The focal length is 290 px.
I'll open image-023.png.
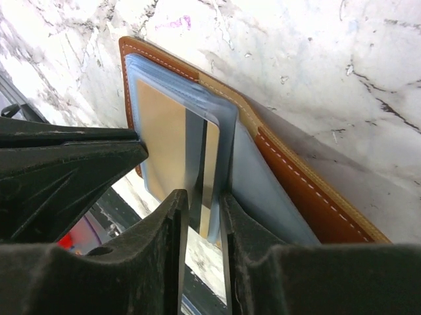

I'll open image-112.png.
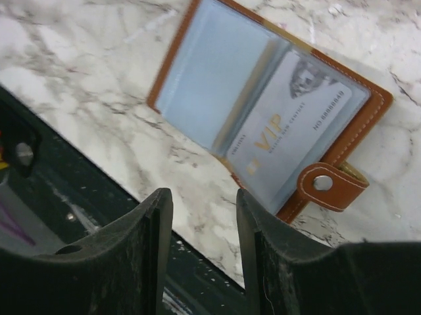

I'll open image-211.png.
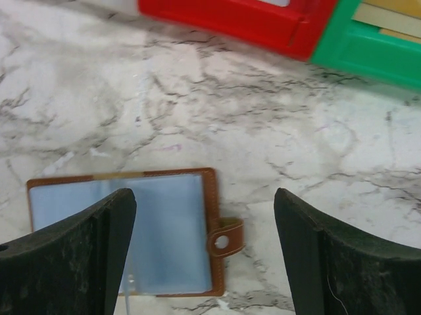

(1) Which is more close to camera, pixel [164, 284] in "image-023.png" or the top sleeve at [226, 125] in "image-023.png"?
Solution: Of the top sleeve at [226, 125] in "image-023.png" and pixel [164, 284] in "image-023.png", the one nearer the lens is pixel [164, 284] in "image-023.png".
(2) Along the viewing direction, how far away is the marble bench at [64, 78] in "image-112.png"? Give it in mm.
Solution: The image puts the marble bench at [64, 78] in "image-112.png" at a depth of 303 mm.
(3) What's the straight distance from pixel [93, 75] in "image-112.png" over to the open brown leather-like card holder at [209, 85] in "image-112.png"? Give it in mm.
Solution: The distance of pixel [93, 75] in "image-112.png" from the open brown leather-like card holder at [209, 85] in "image-112.png" is about 139 mm.
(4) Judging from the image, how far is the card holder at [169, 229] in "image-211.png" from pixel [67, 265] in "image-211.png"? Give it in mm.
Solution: Measured point to point, the card holder at [169, 229] in "image-211.png" and pixel [67, 265] in "image-211.png" are 143 mm apart.
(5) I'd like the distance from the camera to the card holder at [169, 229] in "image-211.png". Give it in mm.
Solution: The distance between the lens and the card holder at [169, 229] in "image-211.png" is 223 mm.
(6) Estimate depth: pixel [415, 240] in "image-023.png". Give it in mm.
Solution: The depth of pixel [415, 240] in "image-023.png" is 87 mm.
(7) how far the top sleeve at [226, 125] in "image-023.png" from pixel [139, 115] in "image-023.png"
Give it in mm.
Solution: The top sleeve at [226, 125] in "image-023.png" and pixel [139, 115] in "image-023.png" are 62 mm apart.
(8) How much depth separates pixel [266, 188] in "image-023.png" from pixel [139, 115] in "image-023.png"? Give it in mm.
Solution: Relative to pixel [266, 188] in "image-023.png", pixel [139, 115] in "image-023.png" is further back by 44 mm.
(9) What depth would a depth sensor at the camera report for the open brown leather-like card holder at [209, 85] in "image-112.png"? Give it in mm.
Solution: The camera sees the open brown leather-like card holder at [209, 85] in "image-112.png" at a depth of 209 mm.
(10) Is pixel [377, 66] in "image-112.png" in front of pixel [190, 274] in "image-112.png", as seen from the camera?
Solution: Yes
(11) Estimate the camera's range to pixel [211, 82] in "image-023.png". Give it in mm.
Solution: The distance from the camera to pixel [211, 82] in "image-023.png" is 120 mm.
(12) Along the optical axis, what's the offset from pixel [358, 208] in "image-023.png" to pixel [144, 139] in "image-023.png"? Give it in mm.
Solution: The extra depth of pixel [144, 139] in "image-023.png" over pixel [358, 208] in "image-023.png" is 67 mm.
